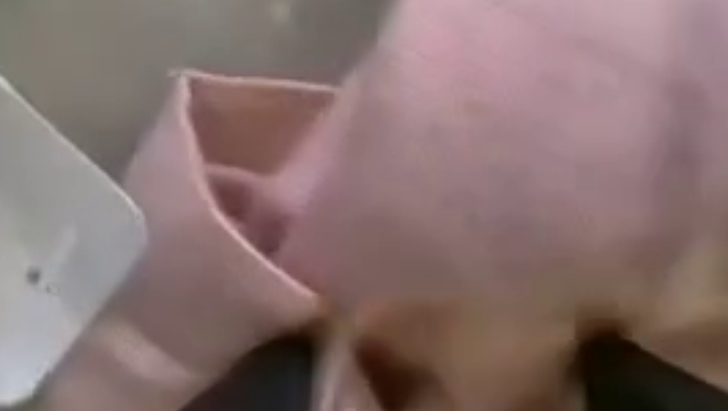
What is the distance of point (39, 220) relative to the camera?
3.54 inches

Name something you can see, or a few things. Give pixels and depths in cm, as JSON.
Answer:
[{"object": "pink towel", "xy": [682, 195], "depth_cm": 8.8}, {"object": "white tag", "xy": [15, 261], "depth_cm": 9.2}]

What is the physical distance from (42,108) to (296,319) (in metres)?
0.038

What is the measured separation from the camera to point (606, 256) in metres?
0.088

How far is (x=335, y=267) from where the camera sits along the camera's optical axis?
90mm

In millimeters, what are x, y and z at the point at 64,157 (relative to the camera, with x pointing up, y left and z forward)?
(5, 30, 89)

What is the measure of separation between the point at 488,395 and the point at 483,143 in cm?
3.0

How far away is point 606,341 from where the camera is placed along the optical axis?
101 millimetres

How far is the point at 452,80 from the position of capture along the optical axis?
8.6cm

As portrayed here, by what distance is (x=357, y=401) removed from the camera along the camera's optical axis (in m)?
0.097

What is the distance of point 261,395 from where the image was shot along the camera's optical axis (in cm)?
8.5

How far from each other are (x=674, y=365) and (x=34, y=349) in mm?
69

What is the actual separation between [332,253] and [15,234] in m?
0.033

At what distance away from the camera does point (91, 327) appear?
0.095 m

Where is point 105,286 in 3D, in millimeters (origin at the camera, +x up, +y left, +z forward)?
(-8, 27, 91)
